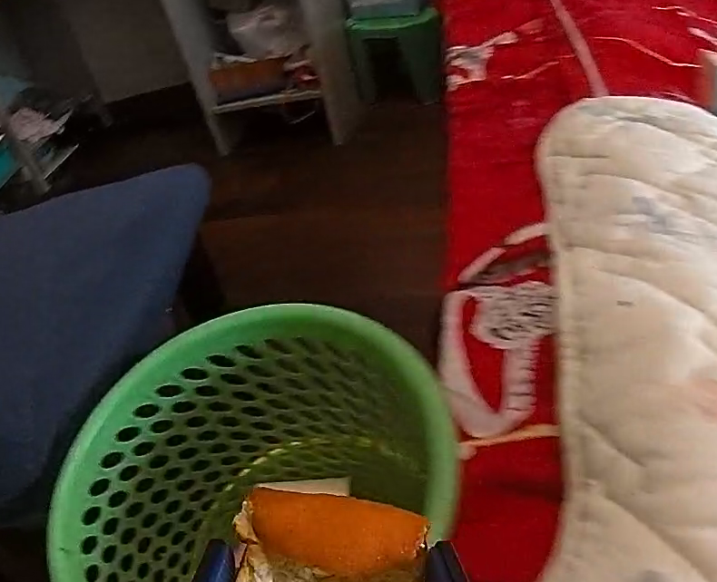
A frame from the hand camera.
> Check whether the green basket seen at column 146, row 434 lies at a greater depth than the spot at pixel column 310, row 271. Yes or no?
no
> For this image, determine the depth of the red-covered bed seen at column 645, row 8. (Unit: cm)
62.7 cm or so.
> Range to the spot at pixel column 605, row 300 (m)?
Maybe 0.250 m.
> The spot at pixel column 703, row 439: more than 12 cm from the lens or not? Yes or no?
yes
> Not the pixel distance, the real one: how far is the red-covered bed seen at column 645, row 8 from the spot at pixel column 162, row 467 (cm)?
Around 80.3 cm.
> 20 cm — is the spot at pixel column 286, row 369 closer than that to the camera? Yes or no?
no
